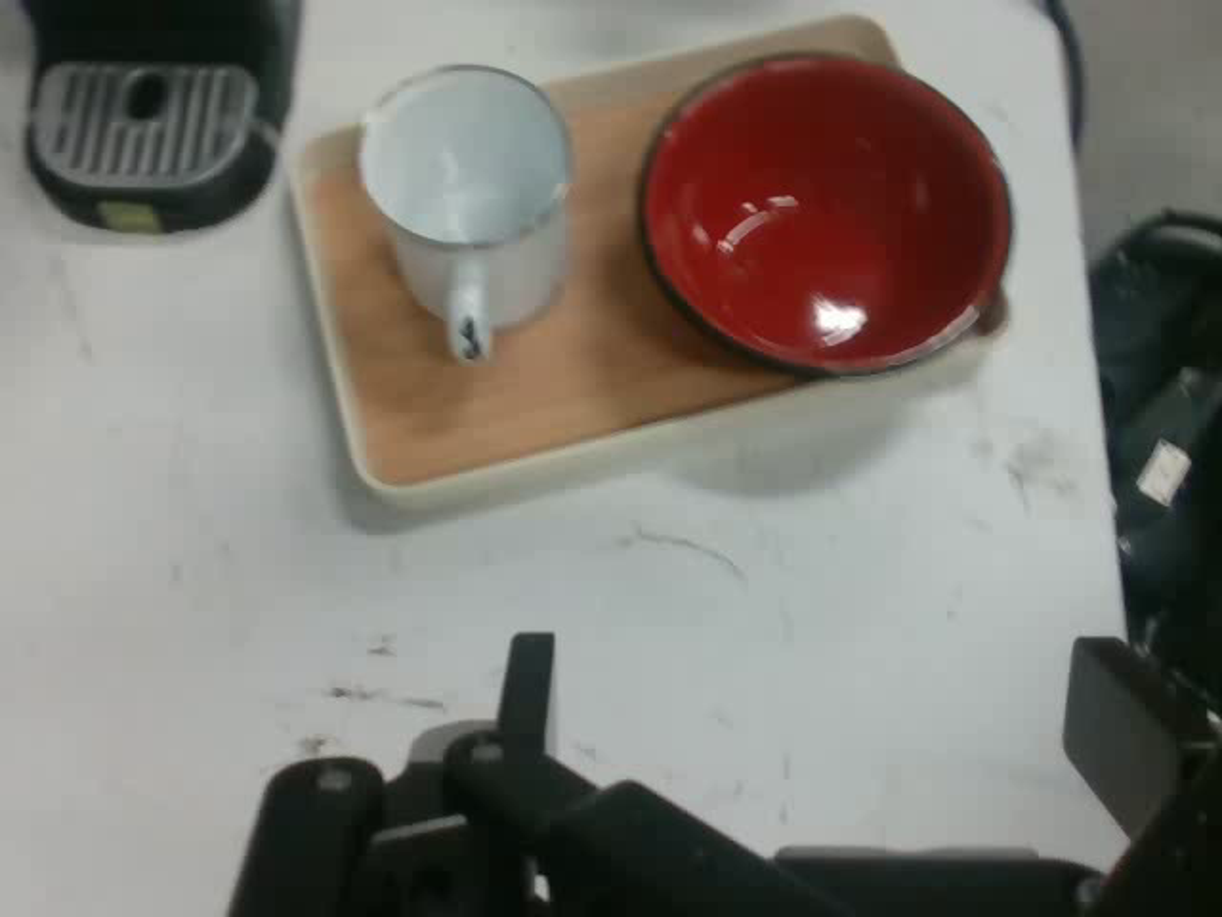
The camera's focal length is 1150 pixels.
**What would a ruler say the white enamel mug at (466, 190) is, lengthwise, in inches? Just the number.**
4.2

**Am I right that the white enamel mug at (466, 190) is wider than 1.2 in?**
yes

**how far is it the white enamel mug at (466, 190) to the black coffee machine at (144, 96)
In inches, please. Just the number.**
6.8

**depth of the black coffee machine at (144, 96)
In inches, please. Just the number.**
21.2

